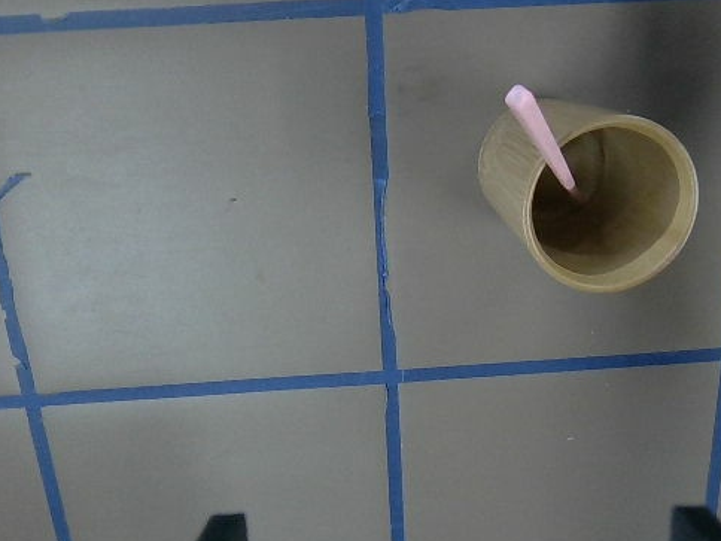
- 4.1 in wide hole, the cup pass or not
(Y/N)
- Y
